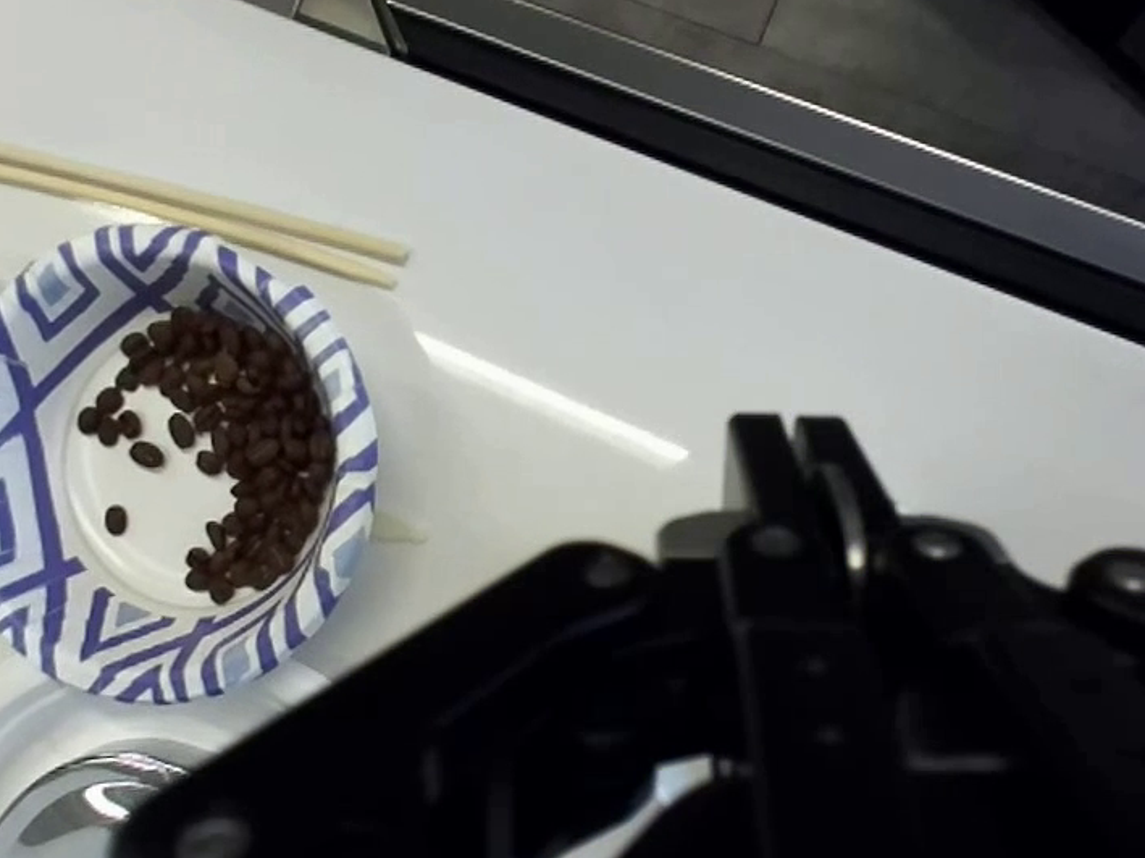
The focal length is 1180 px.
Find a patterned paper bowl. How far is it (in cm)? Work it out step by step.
Pixel: (75, 590)
Edges: (39, 666), (265, 270)
Size in the image = sqrt((265 - 39)^2 + (666 - 270)^2) = 456 px
True size: about 14.4 cm
Distance = focal length * true size / size in the image = 1180 * 14.4 / 456 = 37.3 cm
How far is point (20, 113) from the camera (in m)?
0.424
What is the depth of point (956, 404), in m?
0.356
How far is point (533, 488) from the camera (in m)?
0.387
